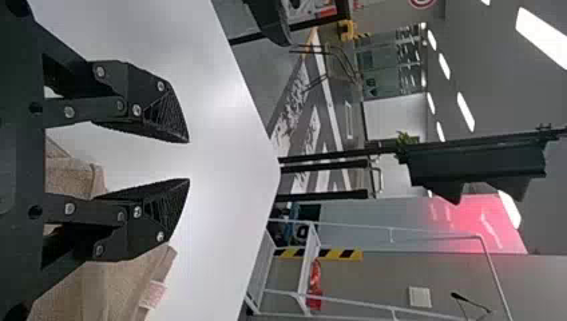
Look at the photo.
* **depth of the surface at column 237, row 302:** 472 mm.
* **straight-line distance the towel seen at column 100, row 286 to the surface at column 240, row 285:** 282 mm.
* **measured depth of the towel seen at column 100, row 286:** 236 mm.
